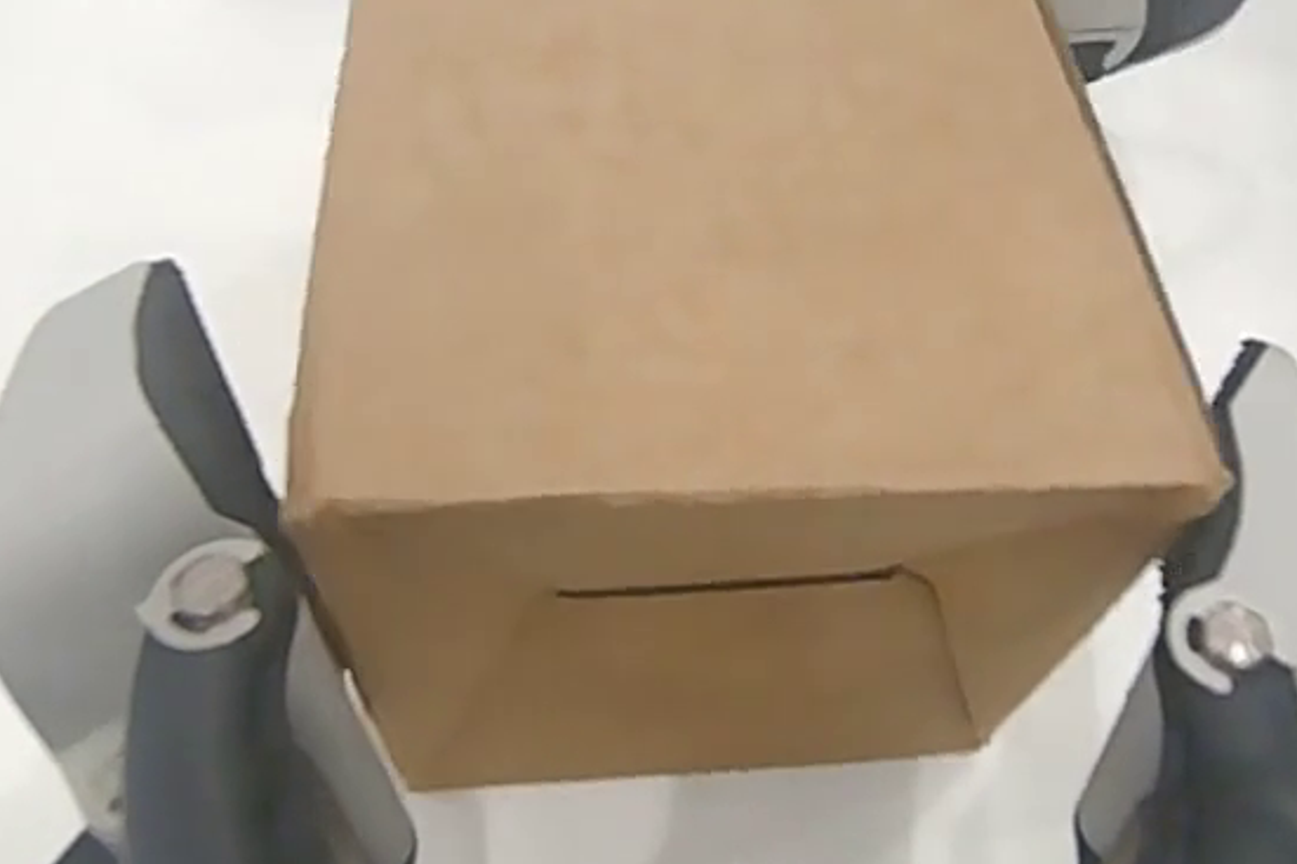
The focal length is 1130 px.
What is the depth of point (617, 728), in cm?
13.5
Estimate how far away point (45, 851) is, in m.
0.14
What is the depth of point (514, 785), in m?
0.15
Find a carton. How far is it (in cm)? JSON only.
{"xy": [709, 243], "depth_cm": 10.8}
